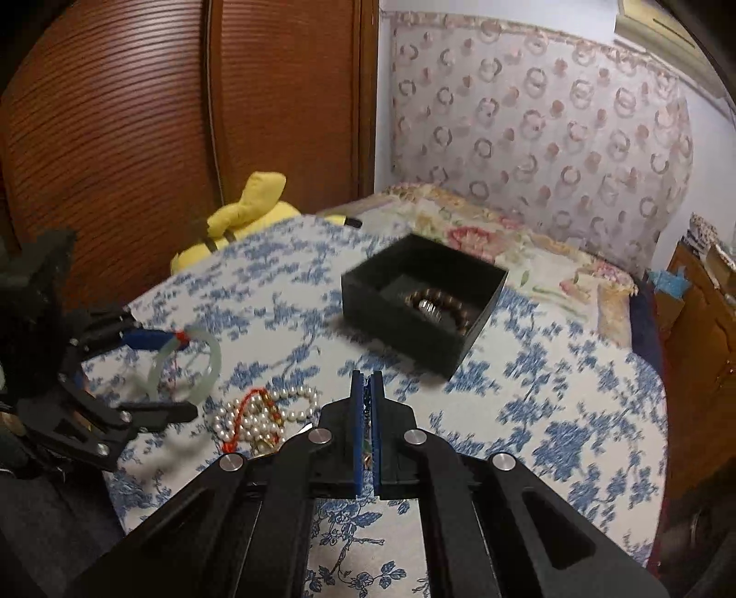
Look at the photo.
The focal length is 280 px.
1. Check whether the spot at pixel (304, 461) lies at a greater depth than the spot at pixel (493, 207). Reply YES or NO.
NO
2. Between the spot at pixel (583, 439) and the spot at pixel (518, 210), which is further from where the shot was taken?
the spot at pixel (518, 210)
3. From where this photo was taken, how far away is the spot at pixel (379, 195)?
roughly 52.0 inches
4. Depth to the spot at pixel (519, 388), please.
roughly 9.1 inches
